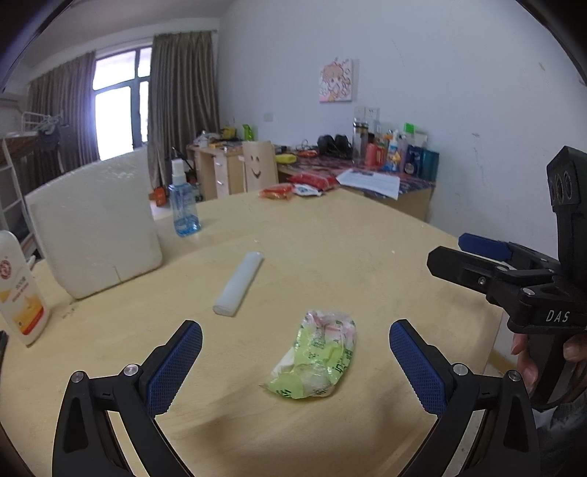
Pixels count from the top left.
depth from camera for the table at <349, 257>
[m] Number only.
0.309
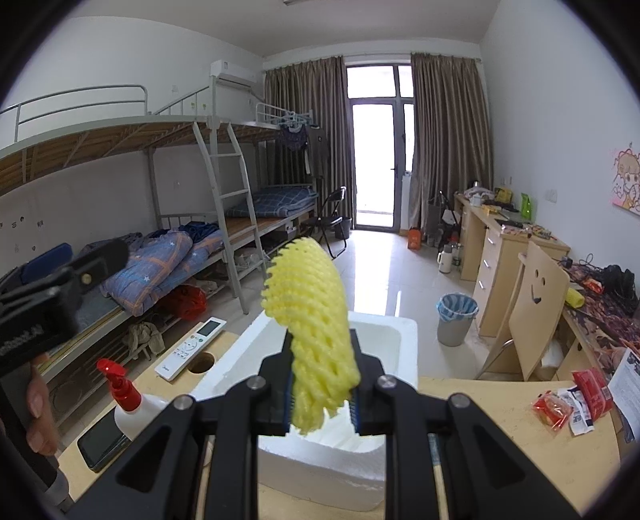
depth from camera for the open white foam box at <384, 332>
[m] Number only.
0.251
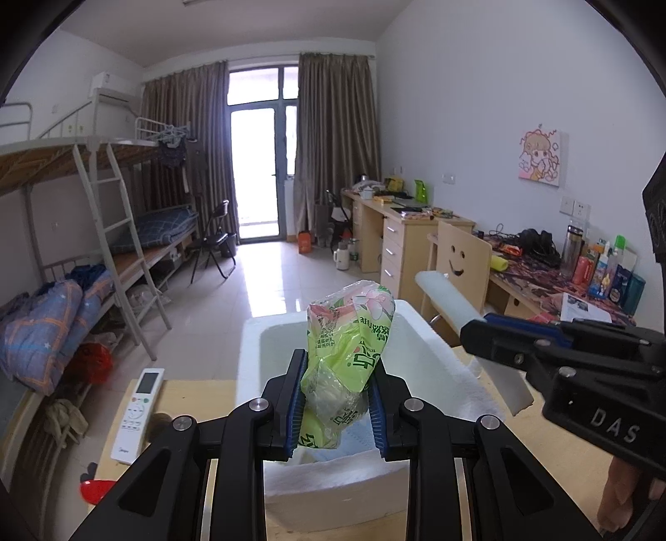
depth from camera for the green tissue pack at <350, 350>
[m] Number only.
0.096
